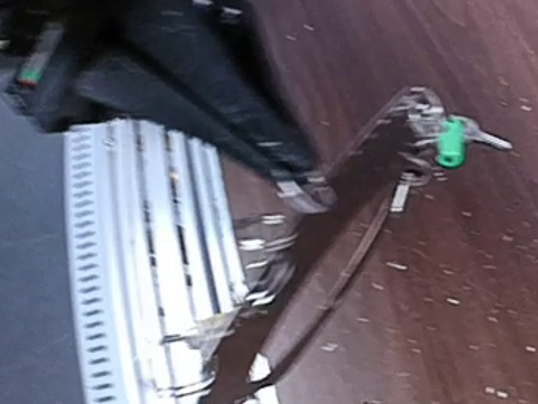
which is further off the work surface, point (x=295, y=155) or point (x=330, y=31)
point (x=295, y=155)
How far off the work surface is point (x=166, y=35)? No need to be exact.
12 in
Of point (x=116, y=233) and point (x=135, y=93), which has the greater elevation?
point (x=135, y=93)
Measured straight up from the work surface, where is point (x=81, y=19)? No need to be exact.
12 in
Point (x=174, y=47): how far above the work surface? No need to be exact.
12 in
